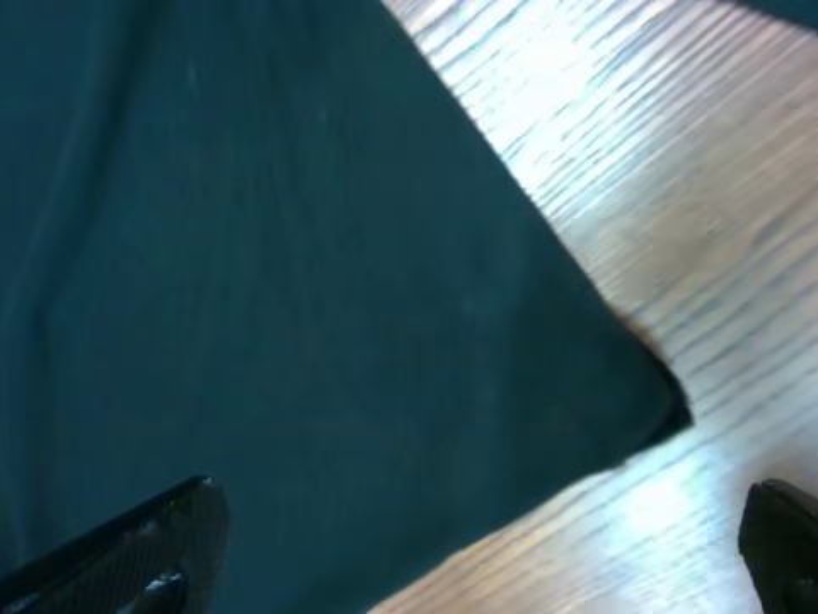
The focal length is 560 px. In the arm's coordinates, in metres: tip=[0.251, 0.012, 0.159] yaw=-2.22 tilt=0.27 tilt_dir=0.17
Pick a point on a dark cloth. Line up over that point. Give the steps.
Dark cloth: at (275, 306)
Spot straight below the gripper: (558, 293)
Gap right in the picture ≈ -0.148 m
Gap up in the picture ≈ -0.014 m
Picture right, in the arm's axes = (cos(yaw), sin(yaw)) = (cos(-2.22), sin(-2.22)) = (-0.605, -0.797)
Picture up, in the arm's axes = (-sin(yaw), cos(yaw)) = (0.797, -0.605)
Move = gap right · picture right + gap up · picture up = -0.148 · (-0.605, -0.797) + (-0.014) · (0.797, -0.605) = (0.078, 0.126) m
New position = tip + move = (0.251, 0.012) + (0.078, 0.126) = (0.329, 0.138) m
Distance to move = √(0.078² + 0.126²) = 0.148 m
Lined up before the move (within 0.02 m)? 0.148 ≥ 0.02, so no
